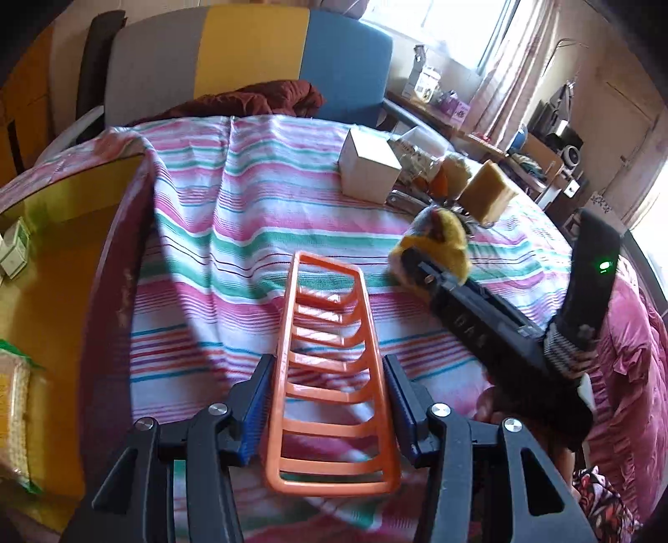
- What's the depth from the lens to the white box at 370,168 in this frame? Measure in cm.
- Its depth is about 24.2cm.
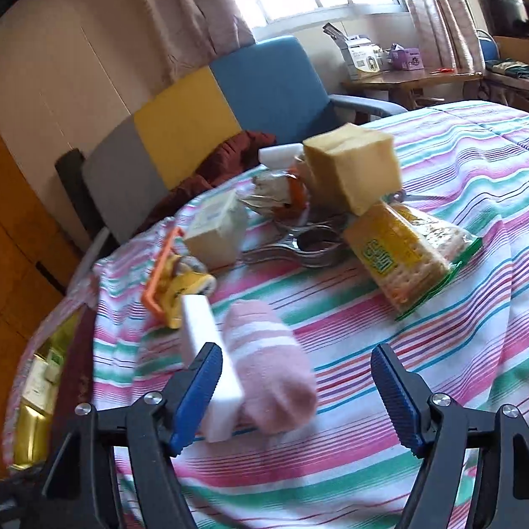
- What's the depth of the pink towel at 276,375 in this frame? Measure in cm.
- Its depth is about 13.3cm.
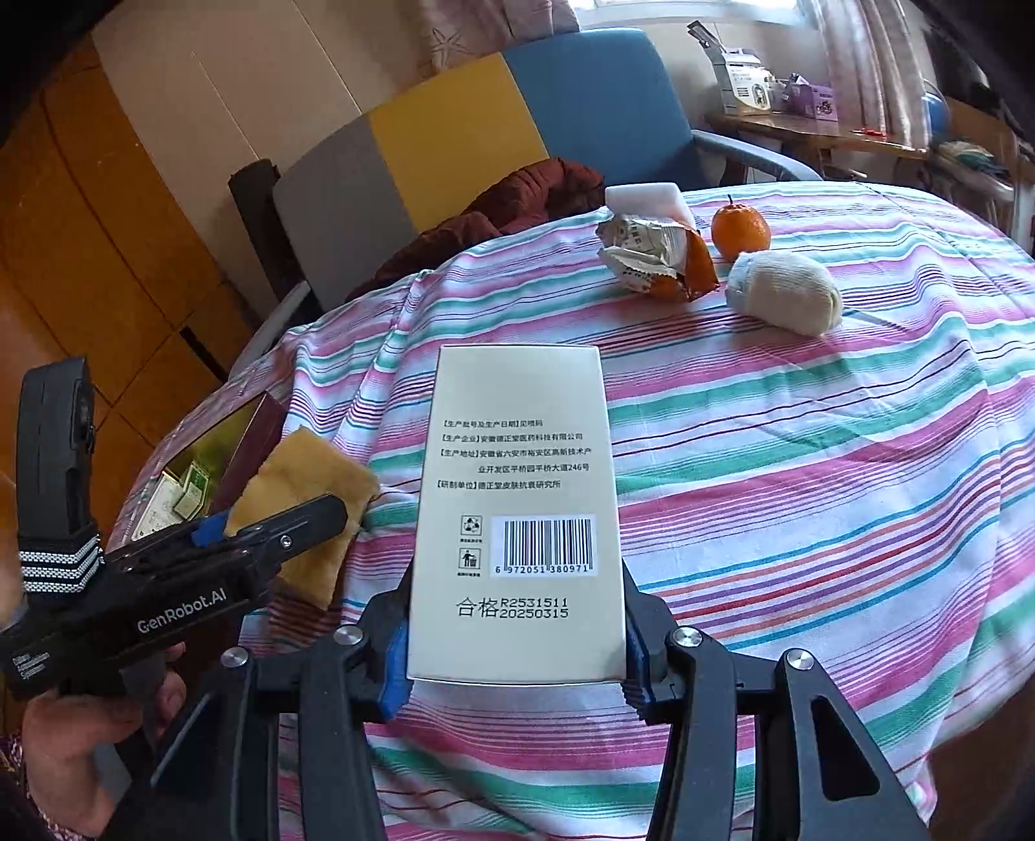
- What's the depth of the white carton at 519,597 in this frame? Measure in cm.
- Its depth is about 8.5cm.
